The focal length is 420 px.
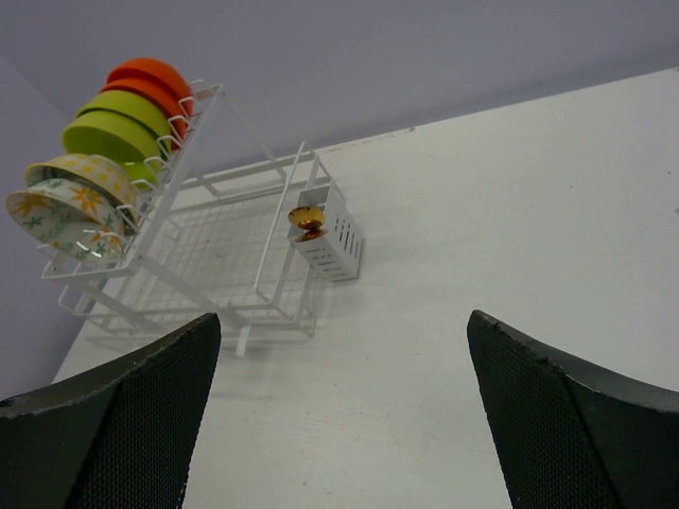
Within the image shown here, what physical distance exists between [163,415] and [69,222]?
1.532ft

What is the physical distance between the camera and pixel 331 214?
1.782 ft

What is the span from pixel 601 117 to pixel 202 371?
25.76 inches

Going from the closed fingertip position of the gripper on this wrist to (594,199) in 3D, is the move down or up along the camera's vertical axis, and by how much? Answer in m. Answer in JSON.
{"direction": "up", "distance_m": 0.095}

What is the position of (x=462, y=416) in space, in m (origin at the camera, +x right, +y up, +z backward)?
(0.121, -0.165, -0.442)

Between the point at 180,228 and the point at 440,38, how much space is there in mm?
614

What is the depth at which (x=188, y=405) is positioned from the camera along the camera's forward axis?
11.8 cm

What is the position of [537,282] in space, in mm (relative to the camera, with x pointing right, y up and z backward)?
(223, -25, -489)

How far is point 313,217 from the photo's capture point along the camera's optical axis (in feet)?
1.538

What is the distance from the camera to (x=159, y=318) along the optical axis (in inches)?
28.92

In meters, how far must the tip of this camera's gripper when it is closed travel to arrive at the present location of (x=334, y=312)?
0.443

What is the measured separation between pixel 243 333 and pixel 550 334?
37.3 centimetres

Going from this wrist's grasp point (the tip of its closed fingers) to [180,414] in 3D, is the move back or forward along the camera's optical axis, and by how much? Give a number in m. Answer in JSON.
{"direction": "back", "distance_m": 0.037}

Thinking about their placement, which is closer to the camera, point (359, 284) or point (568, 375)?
point (568, 375)

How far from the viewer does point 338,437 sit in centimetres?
48.6

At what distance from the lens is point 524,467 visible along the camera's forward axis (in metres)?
0.103

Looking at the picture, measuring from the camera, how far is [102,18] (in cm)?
68.4

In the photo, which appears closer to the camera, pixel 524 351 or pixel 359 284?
pixel 524 351

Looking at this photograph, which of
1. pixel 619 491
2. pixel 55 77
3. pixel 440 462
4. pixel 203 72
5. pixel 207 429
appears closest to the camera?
pixel 619 491

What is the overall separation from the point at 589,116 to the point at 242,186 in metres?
0.632

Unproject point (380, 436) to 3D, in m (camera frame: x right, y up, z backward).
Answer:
(0.036, -0.197, -0.466)

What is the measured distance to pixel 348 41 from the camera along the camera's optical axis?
659 millimetres

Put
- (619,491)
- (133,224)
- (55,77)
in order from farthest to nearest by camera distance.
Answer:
(55,77) → (133,224) → (619,491)

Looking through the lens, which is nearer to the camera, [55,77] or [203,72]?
[203,72]

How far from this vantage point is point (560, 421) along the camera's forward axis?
0.280 feet

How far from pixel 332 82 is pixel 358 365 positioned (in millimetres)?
487

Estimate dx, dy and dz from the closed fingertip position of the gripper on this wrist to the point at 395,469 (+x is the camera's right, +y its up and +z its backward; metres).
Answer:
(0.051, -0.203, -0.291)
